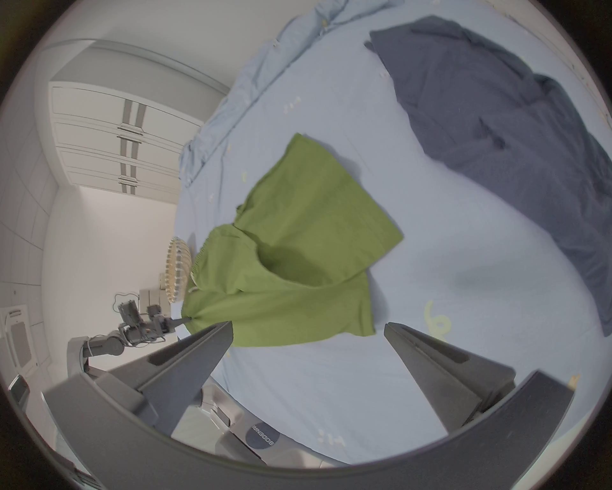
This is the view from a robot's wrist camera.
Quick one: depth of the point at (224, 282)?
32.1 centimeters from the camera.
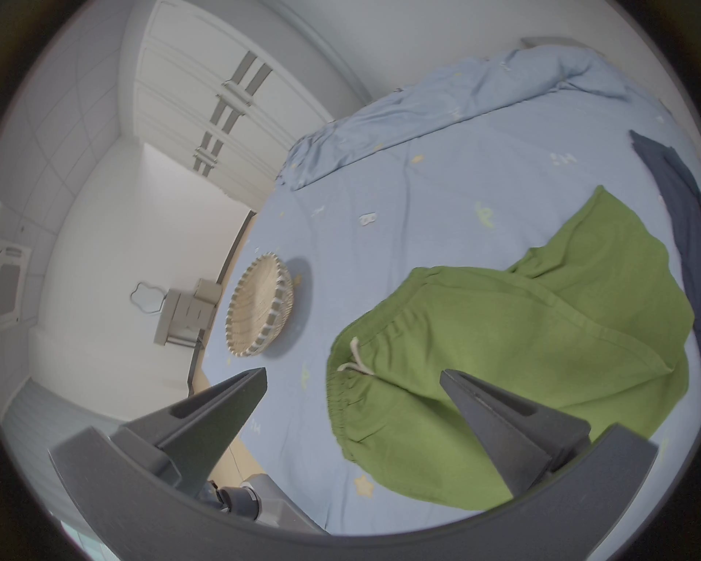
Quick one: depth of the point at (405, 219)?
34.5 centimeters from the camera.
